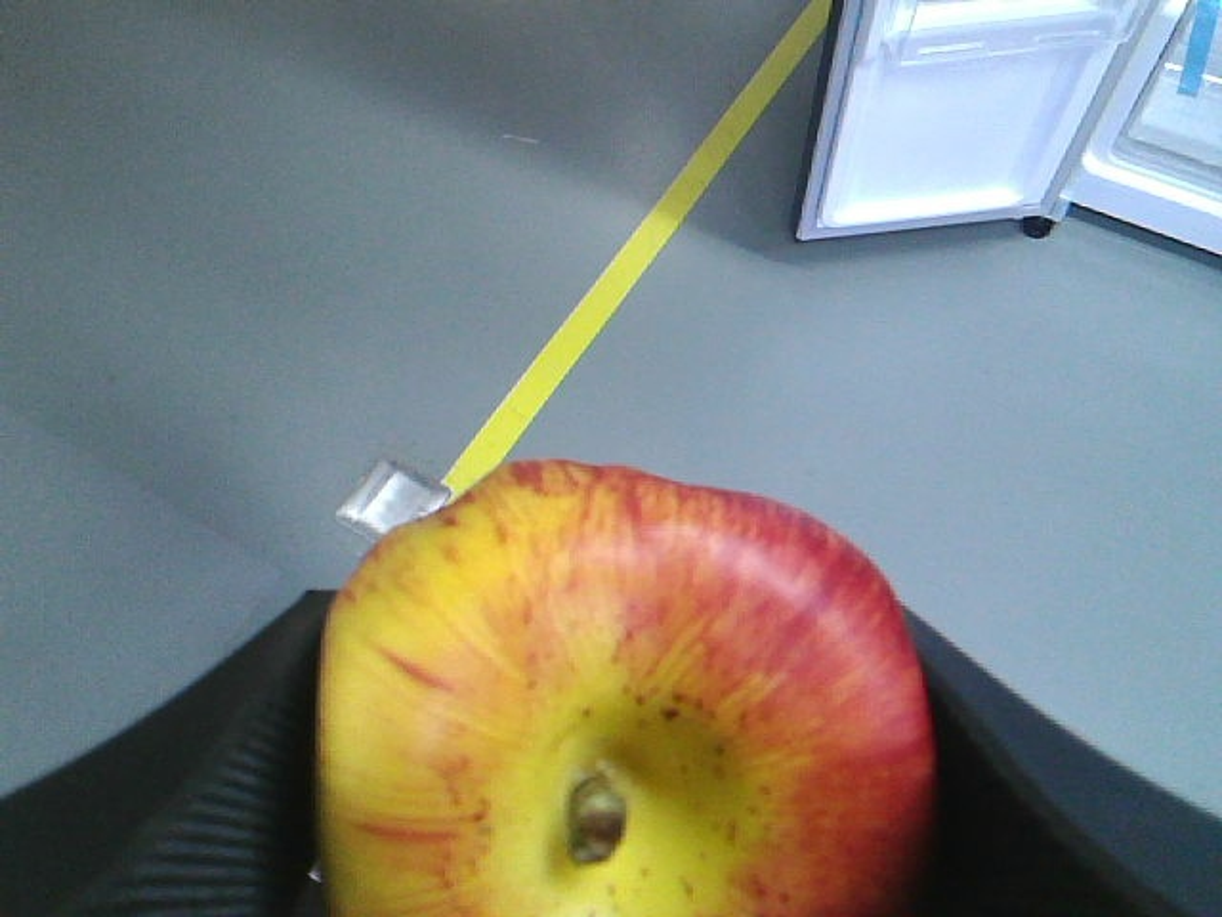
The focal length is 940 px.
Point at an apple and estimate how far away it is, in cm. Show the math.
Position in the image: (625, 692)
Endpoints: (321, 688), (925, 688)
Span in pixels = 925 - 321 = 604 px
Actual span ≈ 6.2 cm
Depth = focal length · actual span / span in pixels = 940 · 6.2 / 604 = 9.6 cm
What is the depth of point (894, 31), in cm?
109.6
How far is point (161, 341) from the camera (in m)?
1.430
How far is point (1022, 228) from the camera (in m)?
1.488
